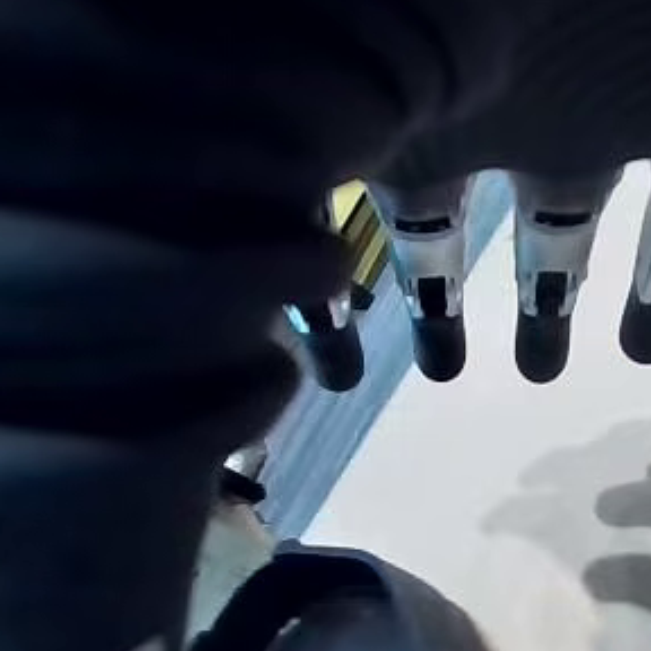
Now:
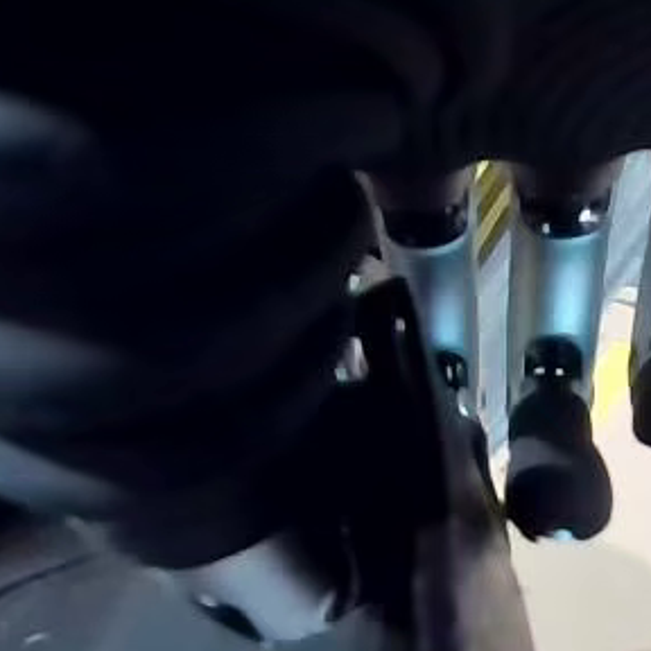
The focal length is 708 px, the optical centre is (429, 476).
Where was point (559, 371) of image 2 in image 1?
moved
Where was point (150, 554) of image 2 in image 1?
on the gripper
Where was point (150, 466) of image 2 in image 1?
on the gripper
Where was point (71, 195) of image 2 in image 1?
on the gripper
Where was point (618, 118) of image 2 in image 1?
on the gripper
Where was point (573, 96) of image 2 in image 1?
on the gripper
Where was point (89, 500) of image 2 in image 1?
on the gripper
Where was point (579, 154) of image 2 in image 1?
on the gripper
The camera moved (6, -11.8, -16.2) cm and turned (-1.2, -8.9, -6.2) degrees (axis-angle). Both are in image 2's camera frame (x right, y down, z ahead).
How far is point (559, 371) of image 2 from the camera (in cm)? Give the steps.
In image 1: it moved, so can't triangulate
Depth by eye ≈ 12.1 cm
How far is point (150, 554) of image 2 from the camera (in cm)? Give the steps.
In image 1: it moves with the camera, so can't triangulate
Depth by eye ≈ 7.8 cm
